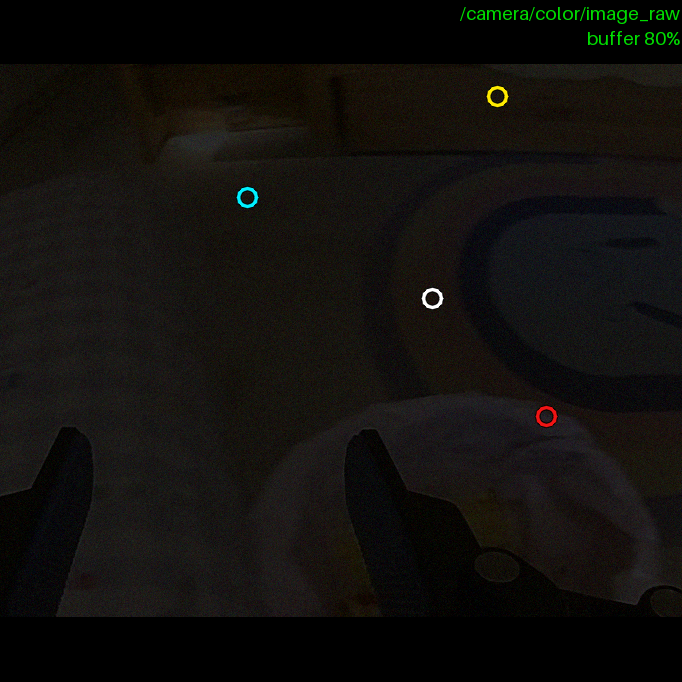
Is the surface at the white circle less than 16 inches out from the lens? no
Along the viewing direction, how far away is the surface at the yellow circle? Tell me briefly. About 48.3 inches from the camera.
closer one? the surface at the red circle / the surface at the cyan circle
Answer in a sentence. The surface at the red circle is nearer the lens.
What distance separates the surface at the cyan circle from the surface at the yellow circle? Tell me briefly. roughly 23.2 inches
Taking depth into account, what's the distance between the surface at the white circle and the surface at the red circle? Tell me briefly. 21.6 inches or so.
